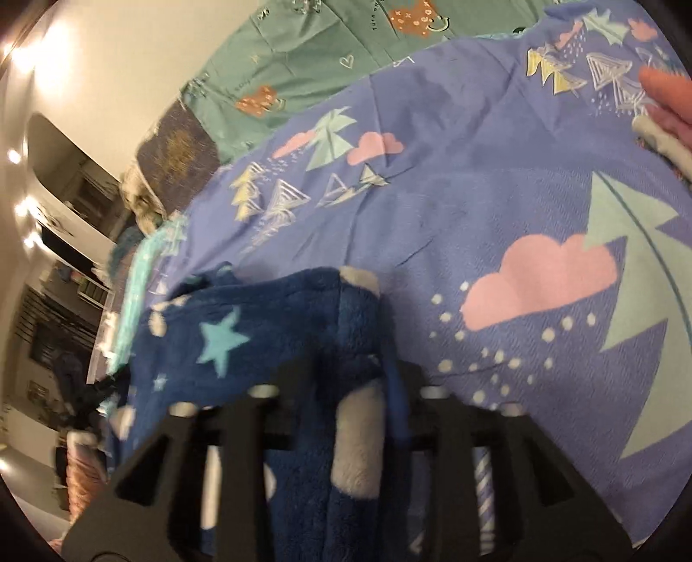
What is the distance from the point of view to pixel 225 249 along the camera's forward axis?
0.46 m

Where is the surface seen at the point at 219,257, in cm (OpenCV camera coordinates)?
(-23.3, -3.2, 45.1)

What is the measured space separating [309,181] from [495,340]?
368 millimetres

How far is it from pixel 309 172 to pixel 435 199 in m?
0.28

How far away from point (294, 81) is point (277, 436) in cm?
91.7

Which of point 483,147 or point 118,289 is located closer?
point 483,147

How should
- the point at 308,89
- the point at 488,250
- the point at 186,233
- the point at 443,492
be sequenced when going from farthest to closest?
the point at 308,89 > the point at 186,233 > the point at 488,250 > the point at 443,492

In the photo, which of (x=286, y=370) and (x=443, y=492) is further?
(x=286, y=370)

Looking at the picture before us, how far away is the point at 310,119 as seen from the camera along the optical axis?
0.47m

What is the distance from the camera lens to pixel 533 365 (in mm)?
90

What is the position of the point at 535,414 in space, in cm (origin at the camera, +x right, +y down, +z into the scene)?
(7.9, 5.9, 7.8)

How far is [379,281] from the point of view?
0.17 metres

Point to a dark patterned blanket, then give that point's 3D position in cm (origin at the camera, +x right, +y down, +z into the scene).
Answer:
(177,156), at (-77.5, -54.1, 95.0)

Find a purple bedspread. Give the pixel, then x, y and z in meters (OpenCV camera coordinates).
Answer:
(497, 194), at (0.099, -0.053, 0.150)

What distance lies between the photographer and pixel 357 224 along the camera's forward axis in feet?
0.71

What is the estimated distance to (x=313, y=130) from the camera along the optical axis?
17.06 inches

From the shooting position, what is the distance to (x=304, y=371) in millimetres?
92

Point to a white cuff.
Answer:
(358, 445)

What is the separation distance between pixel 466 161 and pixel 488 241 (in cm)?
19.7

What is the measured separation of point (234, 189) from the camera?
0.49 metres
